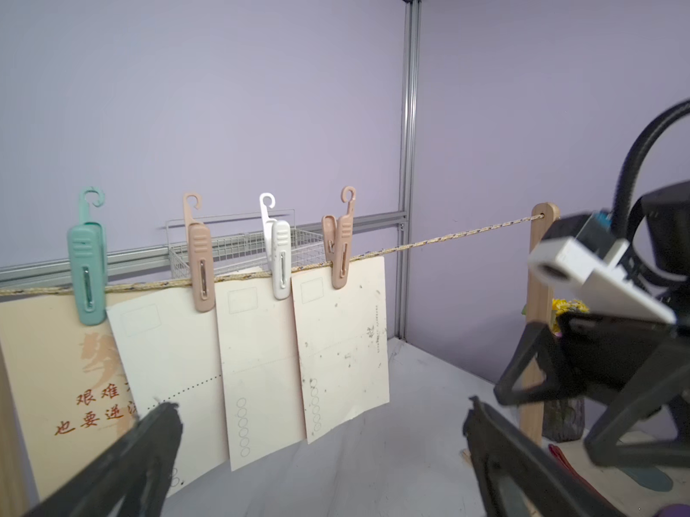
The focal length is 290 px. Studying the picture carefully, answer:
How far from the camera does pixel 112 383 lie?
17.3 cm

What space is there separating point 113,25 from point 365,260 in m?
0.482

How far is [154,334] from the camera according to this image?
0.585 feet

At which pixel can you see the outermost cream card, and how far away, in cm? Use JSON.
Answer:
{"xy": [341, 353], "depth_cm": 25.7}

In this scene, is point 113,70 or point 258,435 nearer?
point 258,435

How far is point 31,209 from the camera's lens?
362 millimetres

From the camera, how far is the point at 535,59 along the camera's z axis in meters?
0.662

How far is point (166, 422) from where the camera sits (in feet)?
0.270

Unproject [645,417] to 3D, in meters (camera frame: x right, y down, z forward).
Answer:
(0.178, 0.089, 0.186)

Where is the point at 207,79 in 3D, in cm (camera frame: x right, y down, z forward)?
(-23.7, -28.9, 48.2)

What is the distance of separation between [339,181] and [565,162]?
0.499m

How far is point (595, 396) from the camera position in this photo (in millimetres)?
264

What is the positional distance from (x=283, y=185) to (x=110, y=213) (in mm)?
311

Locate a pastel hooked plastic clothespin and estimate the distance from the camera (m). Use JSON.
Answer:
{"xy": [87, 263], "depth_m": 0.150}

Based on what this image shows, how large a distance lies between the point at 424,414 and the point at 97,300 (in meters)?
0.690

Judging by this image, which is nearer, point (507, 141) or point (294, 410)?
point (294, 410)

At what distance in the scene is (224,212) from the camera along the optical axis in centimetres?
54.1

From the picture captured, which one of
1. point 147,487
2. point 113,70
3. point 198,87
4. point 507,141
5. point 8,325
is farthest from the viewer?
point 507,141

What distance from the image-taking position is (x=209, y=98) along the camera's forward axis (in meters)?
0.490
